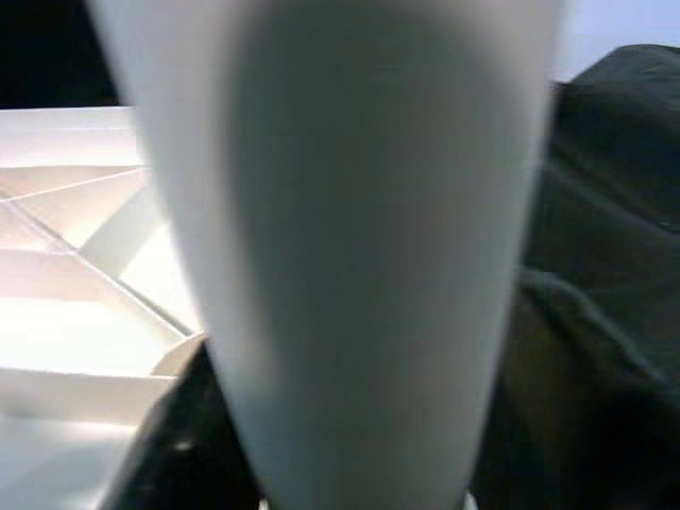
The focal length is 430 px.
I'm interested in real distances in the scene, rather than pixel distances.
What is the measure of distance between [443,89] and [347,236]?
0.02m

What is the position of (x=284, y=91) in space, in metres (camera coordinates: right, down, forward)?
(-0.007, -0.019, 0.050)

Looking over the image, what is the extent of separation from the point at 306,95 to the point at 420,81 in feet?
0.04

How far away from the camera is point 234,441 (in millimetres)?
59

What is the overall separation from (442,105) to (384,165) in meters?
0.01

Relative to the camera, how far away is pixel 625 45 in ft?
1.31

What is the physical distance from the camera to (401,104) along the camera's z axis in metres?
0.05

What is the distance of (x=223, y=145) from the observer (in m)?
0.06

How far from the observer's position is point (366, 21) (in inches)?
1.83

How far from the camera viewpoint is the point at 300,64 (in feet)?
0.16

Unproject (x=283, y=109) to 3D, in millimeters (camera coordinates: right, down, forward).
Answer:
(-7, -17, 51)

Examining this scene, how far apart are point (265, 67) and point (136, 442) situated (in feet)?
0.17

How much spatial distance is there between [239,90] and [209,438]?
46 millimetres

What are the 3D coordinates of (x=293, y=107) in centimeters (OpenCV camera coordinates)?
(-0.5, -1.7, 5.1)

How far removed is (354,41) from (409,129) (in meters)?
0.01

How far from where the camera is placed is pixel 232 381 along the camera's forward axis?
0.207 ft

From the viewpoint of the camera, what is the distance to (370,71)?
0.05m

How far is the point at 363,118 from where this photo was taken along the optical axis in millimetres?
50
